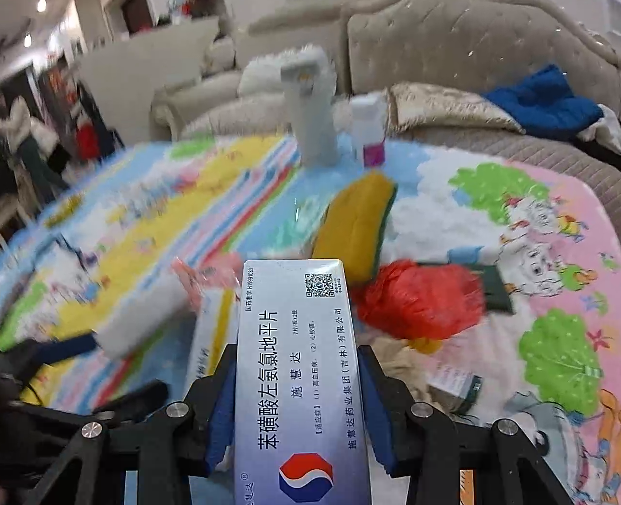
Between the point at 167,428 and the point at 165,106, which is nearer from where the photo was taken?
the point at 167,428

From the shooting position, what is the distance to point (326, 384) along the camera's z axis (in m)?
0.100

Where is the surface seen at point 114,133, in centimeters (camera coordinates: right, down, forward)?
(-107.1, -69.0, 130.0)

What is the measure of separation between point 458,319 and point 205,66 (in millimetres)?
2199

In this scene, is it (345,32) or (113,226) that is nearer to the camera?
(113,226)

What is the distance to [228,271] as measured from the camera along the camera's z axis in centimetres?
25.6

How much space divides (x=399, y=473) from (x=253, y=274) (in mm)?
102

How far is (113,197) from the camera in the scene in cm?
52.3

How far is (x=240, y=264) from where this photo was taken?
0.864ft

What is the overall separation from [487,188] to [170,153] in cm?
68.0

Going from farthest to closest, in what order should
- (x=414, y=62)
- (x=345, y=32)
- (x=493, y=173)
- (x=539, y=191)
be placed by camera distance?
1. (x=345, y=32)
2. (x=414, y=62)
3. (x=493, y=173)
4. (x=539, y=191)

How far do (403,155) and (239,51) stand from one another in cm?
190.9

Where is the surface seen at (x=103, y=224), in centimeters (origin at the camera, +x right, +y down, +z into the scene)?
(-36.7, -5.9, 43.6)

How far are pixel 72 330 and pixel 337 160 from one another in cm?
44.4

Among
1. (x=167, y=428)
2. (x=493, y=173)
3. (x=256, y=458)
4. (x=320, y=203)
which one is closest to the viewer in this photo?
(x=167, y=428)

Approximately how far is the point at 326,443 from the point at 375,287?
135mm

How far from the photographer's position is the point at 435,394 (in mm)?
161

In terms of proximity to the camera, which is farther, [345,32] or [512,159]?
[345,32]

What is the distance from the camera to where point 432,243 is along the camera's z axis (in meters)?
0.279

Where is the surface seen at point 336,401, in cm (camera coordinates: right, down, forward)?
(1.0, 5.3, 9.6)

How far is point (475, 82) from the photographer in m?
1.064

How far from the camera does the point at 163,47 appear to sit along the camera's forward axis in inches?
54.35

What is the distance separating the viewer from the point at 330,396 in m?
0.097
